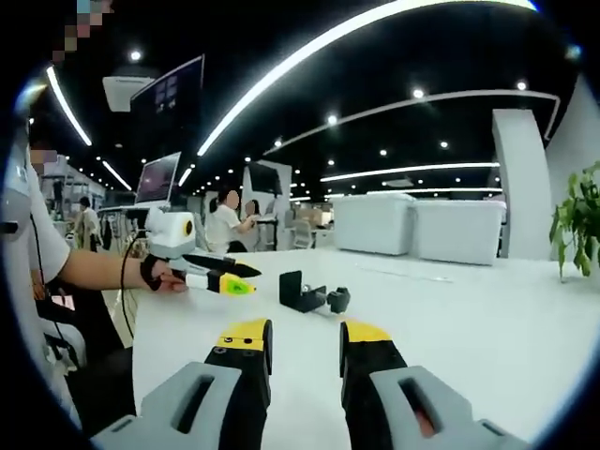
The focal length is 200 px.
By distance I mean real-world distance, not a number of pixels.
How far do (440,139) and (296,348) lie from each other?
470.8cm

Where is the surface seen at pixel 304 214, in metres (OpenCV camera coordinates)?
(-0.114, -0.262, 4.626)

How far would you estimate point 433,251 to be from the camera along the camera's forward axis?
0.69 metres

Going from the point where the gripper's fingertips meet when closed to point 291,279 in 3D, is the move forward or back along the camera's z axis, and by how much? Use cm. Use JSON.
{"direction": "forward", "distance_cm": 18.0}

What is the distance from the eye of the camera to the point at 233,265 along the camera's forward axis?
0.31 meters

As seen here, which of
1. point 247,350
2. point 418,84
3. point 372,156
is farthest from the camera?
point 372,156

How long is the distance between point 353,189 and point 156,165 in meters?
5.15

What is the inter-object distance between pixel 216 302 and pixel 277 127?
418.9 centimetres

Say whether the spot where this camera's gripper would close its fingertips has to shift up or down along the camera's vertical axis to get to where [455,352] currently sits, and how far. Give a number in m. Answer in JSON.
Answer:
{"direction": "down", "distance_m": 0.080}

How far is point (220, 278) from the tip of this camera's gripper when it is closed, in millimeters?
170

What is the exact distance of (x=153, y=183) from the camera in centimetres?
72.1

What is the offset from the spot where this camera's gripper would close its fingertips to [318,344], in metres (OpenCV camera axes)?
(-0.001, 0.075, 0.061)

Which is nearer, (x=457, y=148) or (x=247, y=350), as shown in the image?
(x=247, y=350)

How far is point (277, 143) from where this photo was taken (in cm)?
434.6

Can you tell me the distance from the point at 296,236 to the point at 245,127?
2.60m

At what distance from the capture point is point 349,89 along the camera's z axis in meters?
2.51

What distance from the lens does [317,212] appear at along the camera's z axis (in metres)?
4.65

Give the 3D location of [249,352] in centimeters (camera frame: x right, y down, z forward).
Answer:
(-2.6, 5.6, 7.1)

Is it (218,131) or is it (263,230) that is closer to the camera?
(263,230)

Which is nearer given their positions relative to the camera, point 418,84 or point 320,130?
point 418,84

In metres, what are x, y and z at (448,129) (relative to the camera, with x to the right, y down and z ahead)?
(2.796, -1.919, 2.901)

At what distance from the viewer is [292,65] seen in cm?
164.6

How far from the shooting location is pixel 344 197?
97.7cm

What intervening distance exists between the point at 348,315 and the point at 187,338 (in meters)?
0.22

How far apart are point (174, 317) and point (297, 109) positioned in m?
3.70

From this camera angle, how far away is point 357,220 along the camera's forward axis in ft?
3.10

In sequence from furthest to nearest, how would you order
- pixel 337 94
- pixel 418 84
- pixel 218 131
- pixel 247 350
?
pixel 218 131 → pixel 337 94 → pixel 418 84 → pixel 247 350
